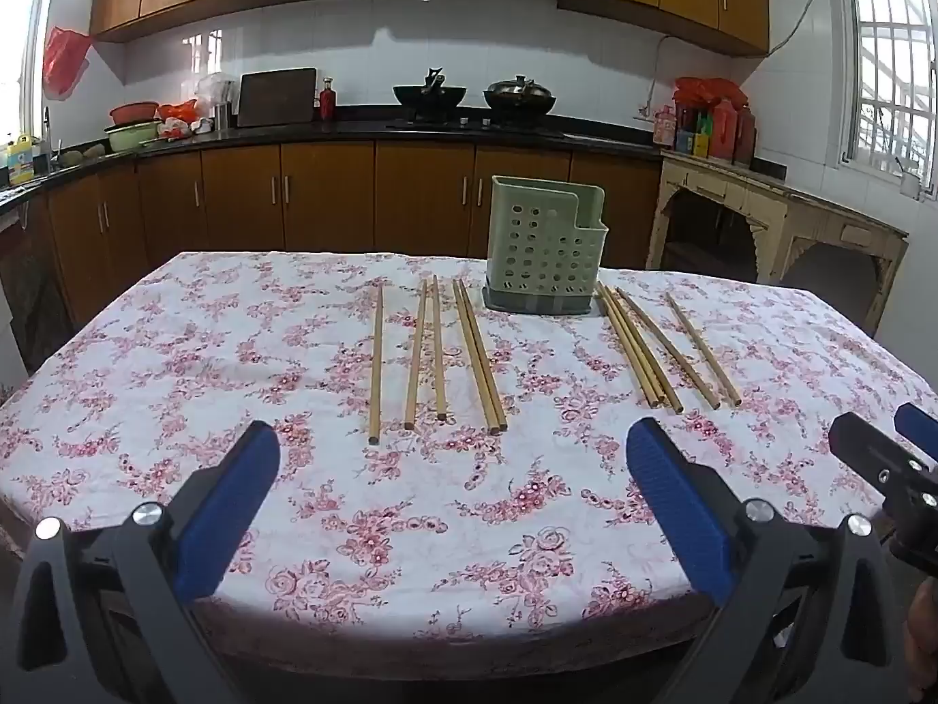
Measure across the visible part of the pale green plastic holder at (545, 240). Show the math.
Physical span ≈ 12.9 cm
Edge pixels: (488, 242), (601, 251)
Span in pixels = √((601 − 488)² + (251 − 242)²) = 113 px
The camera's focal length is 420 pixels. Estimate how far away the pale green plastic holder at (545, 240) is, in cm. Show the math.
Distance from the camera = focal length × physical span ÷ span in pixels = 420 × 12.9 ÷ 113 = 47.9 cm
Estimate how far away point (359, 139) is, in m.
1.459
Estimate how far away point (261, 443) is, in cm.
9.7
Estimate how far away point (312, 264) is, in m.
0.567
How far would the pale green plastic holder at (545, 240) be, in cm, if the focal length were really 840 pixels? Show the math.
Distance from the camera = focal length × physical span ÷ span in pixels = 840 × 12.9 ÷ 113 = 95.9 cm
